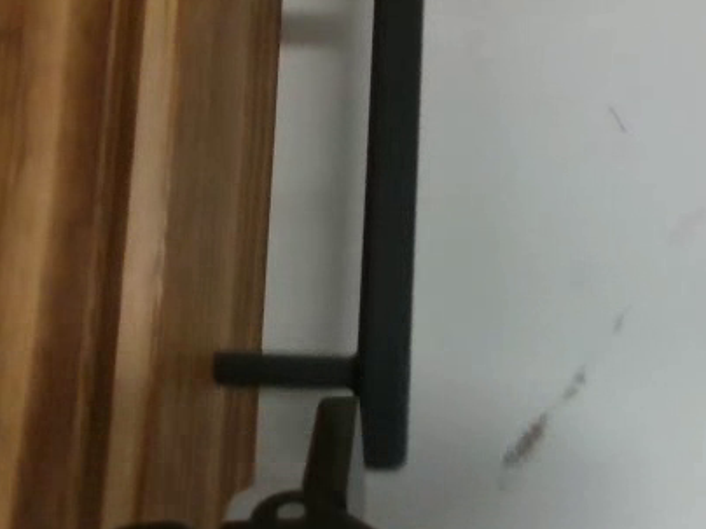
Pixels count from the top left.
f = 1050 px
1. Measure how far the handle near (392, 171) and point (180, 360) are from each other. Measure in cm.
8.0
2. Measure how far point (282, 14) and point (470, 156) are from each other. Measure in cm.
8.7
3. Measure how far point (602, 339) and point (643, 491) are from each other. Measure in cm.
5.0
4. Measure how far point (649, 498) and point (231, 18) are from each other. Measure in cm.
19.4
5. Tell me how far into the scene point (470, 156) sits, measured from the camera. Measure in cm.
36.2
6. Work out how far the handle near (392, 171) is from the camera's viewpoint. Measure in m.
0.299
